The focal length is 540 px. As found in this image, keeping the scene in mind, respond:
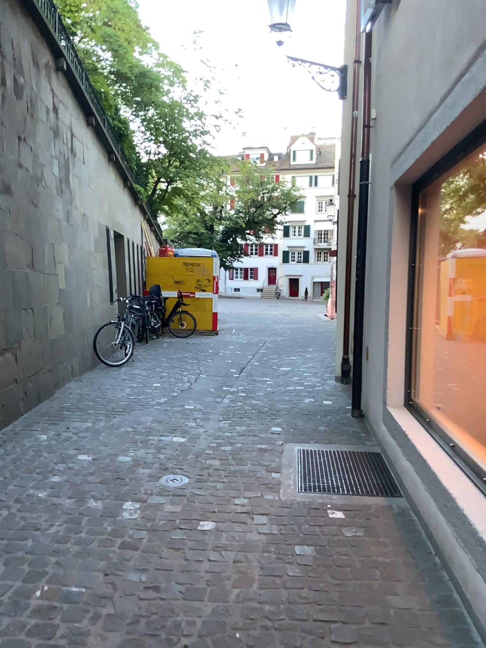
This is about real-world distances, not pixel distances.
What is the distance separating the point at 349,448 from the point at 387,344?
0.89m

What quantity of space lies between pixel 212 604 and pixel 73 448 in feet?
7.29

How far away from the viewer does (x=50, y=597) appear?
7.18 ft

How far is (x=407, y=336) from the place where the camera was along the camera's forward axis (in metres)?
4.12

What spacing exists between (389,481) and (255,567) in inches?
59.9

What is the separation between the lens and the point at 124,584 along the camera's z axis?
2.31 m

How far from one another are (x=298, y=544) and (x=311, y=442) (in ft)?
5.74

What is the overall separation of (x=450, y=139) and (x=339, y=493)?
2129 mm

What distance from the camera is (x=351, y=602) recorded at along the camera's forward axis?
2.18m

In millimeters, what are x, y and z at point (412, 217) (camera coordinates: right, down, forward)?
(1271, -739, 3998)

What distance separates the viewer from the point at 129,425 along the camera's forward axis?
4781 millimetres

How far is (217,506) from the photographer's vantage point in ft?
10.3

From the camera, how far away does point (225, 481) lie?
3.54 m

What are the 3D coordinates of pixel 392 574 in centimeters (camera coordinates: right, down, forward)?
(67, 114, 238)

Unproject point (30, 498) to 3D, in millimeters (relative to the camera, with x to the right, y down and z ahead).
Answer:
(-1242, 1067, 3150)

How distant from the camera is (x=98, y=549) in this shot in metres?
2.59

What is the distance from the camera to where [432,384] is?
10.8 ft

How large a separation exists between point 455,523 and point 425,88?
87.7 inches
